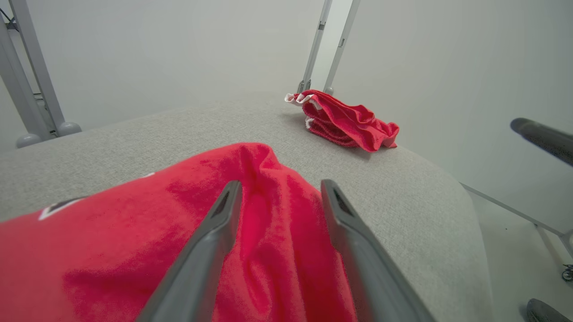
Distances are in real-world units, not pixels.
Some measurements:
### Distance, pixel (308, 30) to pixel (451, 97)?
approximately 65.9cm

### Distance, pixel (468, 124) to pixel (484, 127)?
approximately 4.9cm

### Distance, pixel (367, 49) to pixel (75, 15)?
approximately 100.1cm

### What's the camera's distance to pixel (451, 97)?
approximately 79.0cm

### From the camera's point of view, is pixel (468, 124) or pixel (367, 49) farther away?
pixel (367, 49)

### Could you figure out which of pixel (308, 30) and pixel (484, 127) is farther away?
pixel (308, 30)

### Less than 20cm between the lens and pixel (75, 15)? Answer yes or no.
no

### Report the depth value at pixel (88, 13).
approximately 39.2cm

